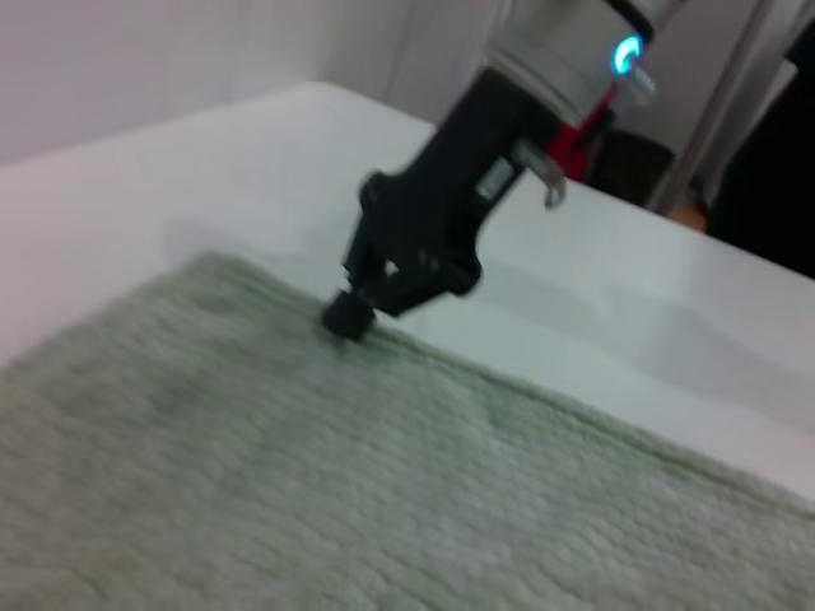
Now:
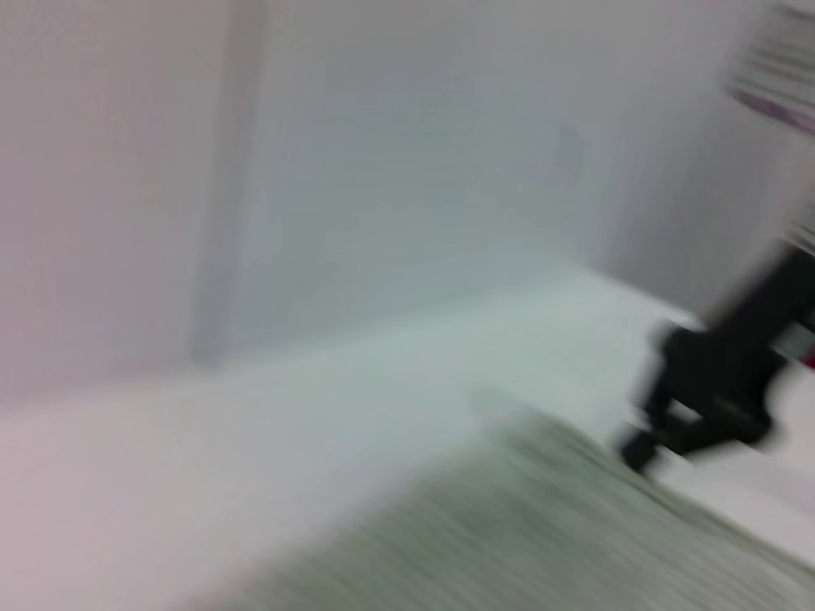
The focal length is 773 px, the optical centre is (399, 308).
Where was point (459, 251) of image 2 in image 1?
[158, 86]
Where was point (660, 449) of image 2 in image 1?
[377, 313]
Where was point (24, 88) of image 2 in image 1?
out of view
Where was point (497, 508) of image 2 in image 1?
[179, 417]
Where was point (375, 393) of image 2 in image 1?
[23, 286]
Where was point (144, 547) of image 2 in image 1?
out of view
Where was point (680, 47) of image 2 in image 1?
out of view
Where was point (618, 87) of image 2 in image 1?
out of view
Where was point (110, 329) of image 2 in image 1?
out of view
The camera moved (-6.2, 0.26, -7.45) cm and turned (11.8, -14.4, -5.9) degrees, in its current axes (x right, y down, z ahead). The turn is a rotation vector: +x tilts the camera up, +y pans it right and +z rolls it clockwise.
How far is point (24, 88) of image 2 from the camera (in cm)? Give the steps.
Match in image 1: out of view, so can't triangulate
Depth ≈ 32.4 cm
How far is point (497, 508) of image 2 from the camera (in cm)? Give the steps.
Match in image 1: (179, 417)
Lens distortion: small
With the camera's turn undone = (179, 417) rotated by (-11.8, 14.4, 5.9) degrees = (355, 565)
Shift in x = 355 - 497 = -142 px
Pixels from centre = 355 - 399 = -44 px
Depth = (focal length · move right - pixels from centre · move ahead) / shift = (773 · (-6.2) - (-44) · (-7.45)) / (-142) = (-4792.6 - 327.8) / (-142) = -5120.4 / (-142) = 36.1 cm
